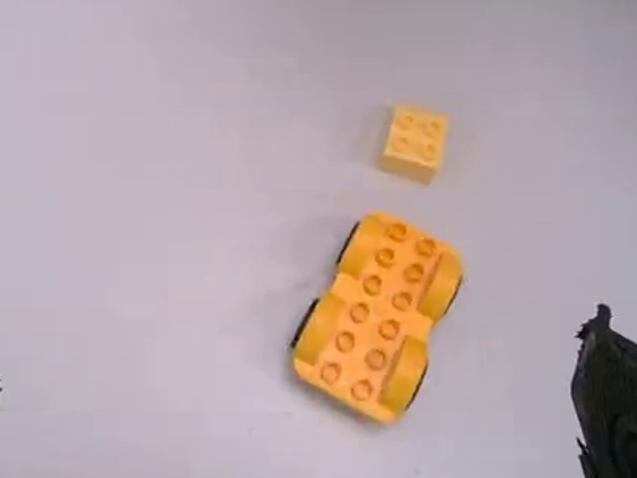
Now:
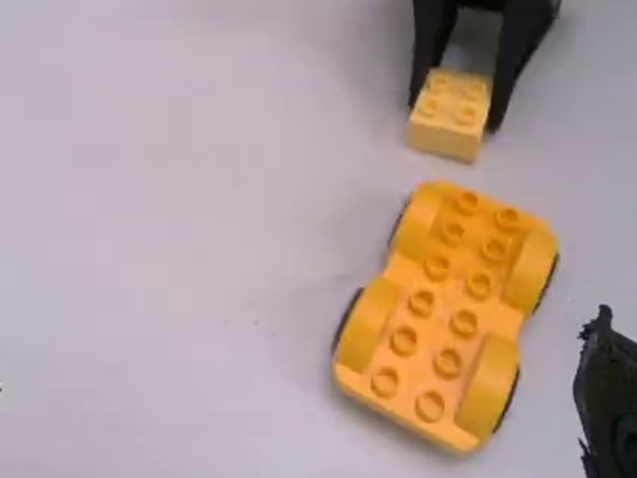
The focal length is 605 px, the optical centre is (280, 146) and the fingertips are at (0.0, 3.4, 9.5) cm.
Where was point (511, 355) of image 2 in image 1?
[422, 352]
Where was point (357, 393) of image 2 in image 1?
[309, 380]
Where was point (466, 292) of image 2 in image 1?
[392, 304]
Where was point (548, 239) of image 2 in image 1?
[455, 263]
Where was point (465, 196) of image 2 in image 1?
[396, 226]
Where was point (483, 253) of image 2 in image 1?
[407, 274]
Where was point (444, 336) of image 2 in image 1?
[374, 338]
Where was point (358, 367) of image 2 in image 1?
[311, 361]
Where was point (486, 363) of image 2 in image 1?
[404, 358]
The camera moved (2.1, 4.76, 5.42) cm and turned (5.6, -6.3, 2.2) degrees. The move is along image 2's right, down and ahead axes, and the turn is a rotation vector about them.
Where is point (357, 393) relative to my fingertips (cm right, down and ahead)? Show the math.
Match in image 1: (309, 380)
Lens distortion: small
With the camera's turn undone = (309, 380) rotated by (-5.6, 6.3, -2.2) degrees = (390, 452)
Disparity in y = 452 − 393 = 59 px
Pixels from centre = 452 − 146 = 306 px
Depth = (focal length × move down − pixels from centre × move ahead) ÷ disparity = (605 × 4.76 − 306 × 5.42) ÷ 59 = (2879.8 − 1658.52) ÷ 59 = 1221.28 ÷ 59 = 20.7 cm
Right of the camera = (x − centre x) × depth ÷ focal length = (357 − 280) × 20.7 ÷ 605 = 2.6 cm
Down from the camera = (y − centre y) × depth ÷ focal length = (393 − 146) × 20.7 ÷ 605 = 8.5 cm
From the fingertips = (right, down, depth) − fingertips = (2.6, 8.5, 20.7) − (0.0, 3.4, 9.5) = (2.6, 5.1, 11.2) cm
Between the fingers? no
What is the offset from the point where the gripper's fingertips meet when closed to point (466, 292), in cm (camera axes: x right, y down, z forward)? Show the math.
Match in image 1: (392, 304)
Lens distortion: small
With the camera's turn undone = (392, 304) rotated by (-5.6, 6.3, -2.2) degrees = (475, 368)
Disparity in y = 368 − 292 = 76 px
Pixels from centre = 368 − 146 = 222 px
Depth = (focal length × move down − pixels from centre × move ahead) ÷ disparity = (605 × 4.76 − 222 × 5.42) ÷ 76 = (2879.8 − 1203.24) ÷ 76 = 1676.56 ÷ 76 = 22.1 cm
Right of the camera = (x − centre x) × depth ÷ focal length = (466 − 280) × 22.1 ÷ 605 = 6.8 cm
Down from the camera = (y − centre y) × depth ÷ focal length = (292 − 146) × 22.1 ÷ 605 = 5.3 cm
From the fingertips = (right, down, depth) − fingertips = (6.8, 5.3, 22.1) − (0.0, 3.4, 9.5) = (6.8, 1.9, 12.6) cm
Between the fingers? no
